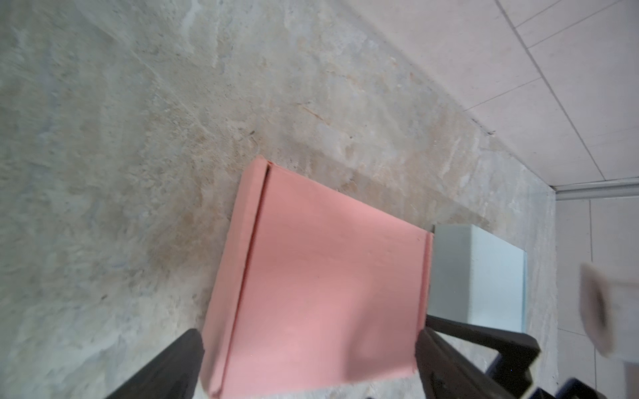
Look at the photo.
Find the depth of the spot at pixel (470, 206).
0.314m
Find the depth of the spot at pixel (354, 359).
0.139m
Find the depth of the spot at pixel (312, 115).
0.180m
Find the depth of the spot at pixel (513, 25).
0.228m
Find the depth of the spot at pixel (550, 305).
0.489m
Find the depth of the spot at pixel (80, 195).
0.107m
